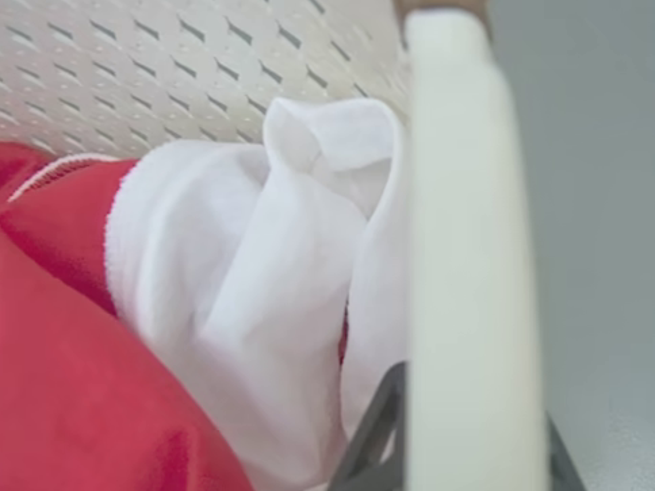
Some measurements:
**Question:** distance from camera to pixel (x=236, y=41) (cm)? A rough figure will do.
**Answer:** Around 18 centimetres.

**Question:** the depth at pixel (x=122, y=236) (cm)? A rough figure will do.
**Answer:** Around 17 centimetres.

**Question:** Measure how far pixel (x=172, y=378) and pixel (x=314, y=75) are from each other. Answer in cm. A rough figure will do.
**Answer:** Around 8 centimetres.

